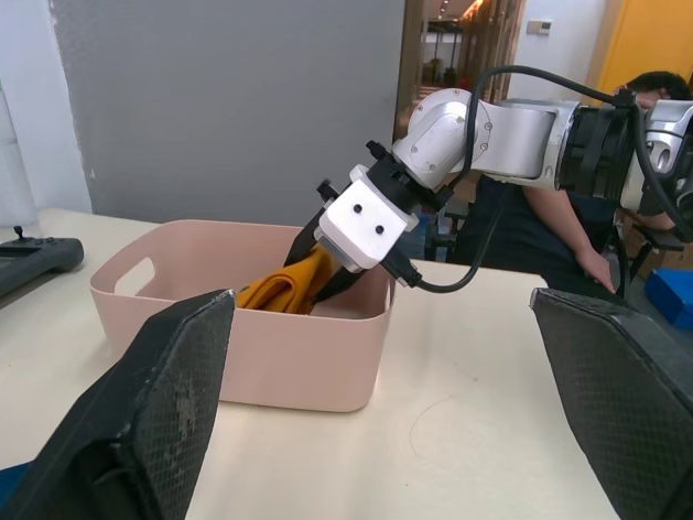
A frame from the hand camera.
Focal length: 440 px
**Question:** From where this photo was taken, how far away is the seated person seen at (566, 217)?
**Answer:** Around 1088mm.

**Question:** From where this photo was taken, how far away is the surface at (487, 357)?
**Answer:** Around 416mm.

**Question:** From where this photo was taken, how far away is the surface at (156, 455)?
**Answer:** Around 60mm.

**Question:** From where this photo was taken, how far away is the surface at (357, 213)?
**Answer:** Around 276mm.

**Question:** From where this photo was taken, how far away is the surface at (313, 491)?
**Answer:** Around 281mm.

**Question:** From where this photo was taken, how far away is the surface at (122, 392)?
**Answer:** Around 60mm.

**Question:** I wonder if the surface at (36, 43) is further away from the camera than the surface at (645, 109).
**Answer:** Yes.

